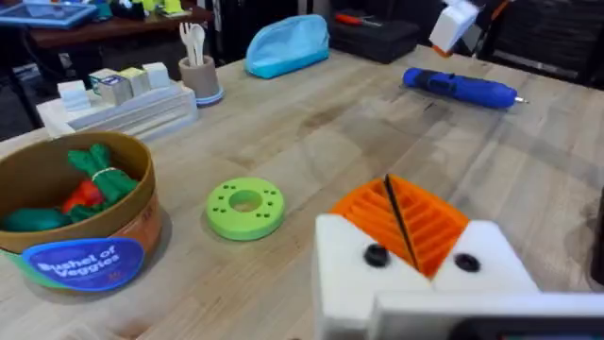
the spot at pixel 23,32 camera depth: 1.224 meters
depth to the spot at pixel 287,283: 0.330 meters
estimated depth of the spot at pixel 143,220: 0.300 meters
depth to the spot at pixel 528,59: 1.503 meters
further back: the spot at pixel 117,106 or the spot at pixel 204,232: the spot at pixel 117,106
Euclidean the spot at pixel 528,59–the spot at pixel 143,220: 1.744 meters
